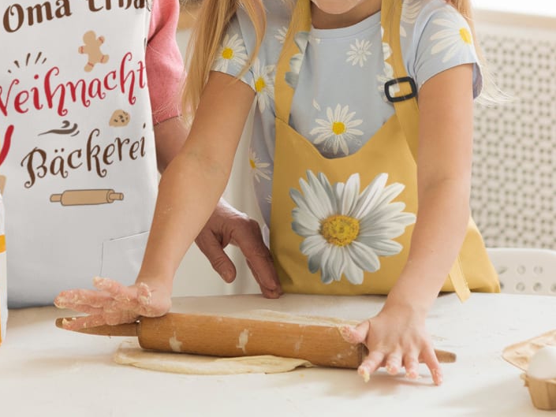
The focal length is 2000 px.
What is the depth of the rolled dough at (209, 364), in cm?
188.5
